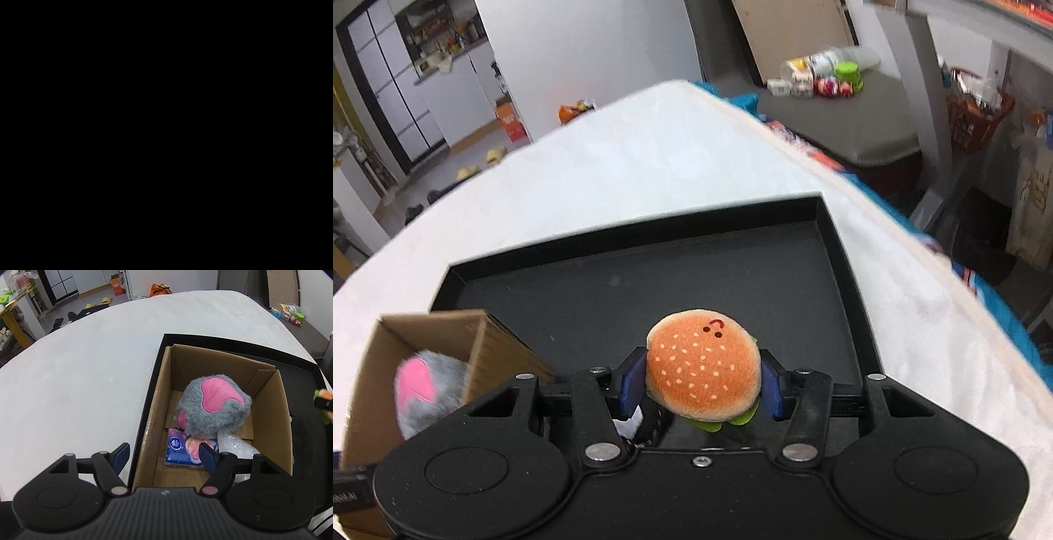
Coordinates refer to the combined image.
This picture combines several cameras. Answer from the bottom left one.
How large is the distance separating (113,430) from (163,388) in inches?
4.84

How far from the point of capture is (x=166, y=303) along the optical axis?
0.43 meters

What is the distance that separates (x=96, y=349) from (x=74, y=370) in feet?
0.25

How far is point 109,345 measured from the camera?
0.34 m

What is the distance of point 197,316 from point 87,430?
15.56 inches

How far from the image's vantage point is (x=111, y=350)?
1.085 feet

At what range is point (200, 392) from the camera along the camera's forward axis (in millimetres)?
161

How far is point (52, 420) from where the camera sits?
0.836ft

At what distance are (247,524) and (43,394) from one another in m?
0.42

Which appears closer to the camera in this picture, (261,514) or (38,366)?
(261,514)

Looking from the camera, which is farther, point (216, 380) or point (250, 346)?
point (250, 346)

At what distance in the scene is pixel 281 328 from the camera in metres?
0.34

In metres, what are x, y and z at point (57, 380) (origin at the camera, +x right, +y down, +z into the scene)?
(-0.257, -0.065, 0.304)

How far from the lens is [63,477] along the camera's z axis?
0.195ft

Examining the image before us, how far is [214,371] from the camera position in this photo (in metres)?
0.19

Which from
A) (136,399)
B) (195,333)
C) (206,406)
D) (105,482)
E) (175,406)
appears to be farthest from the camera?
(195,333)

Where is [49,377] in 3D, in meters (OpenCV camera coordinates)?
(-0.296, -0.079, 0.315)
